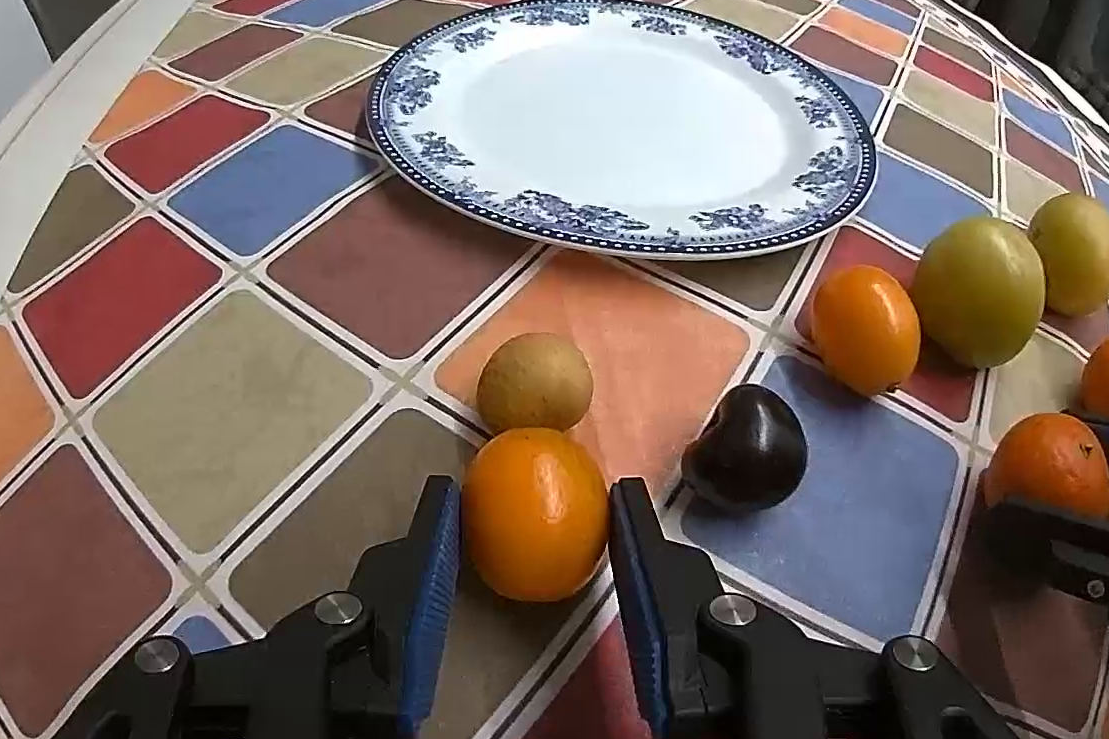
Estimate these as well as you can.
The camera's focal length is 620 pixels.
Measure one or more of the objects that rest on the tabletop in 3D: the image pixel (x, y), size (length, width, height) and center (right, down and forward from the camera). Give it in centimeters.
1. dark purple fruit: [751, 453], [2.5, 2.4, 2.5], [4.3, 2.4, 13.7] cm

